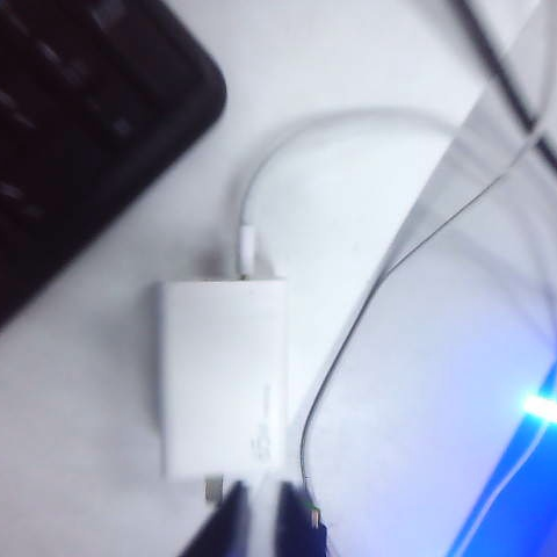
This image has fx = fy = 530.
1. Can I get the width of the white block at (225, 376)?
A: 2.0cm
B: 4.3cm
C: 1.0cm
B
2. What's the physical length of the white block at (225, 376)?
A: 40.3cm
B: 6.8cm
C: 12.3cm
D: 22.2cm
B
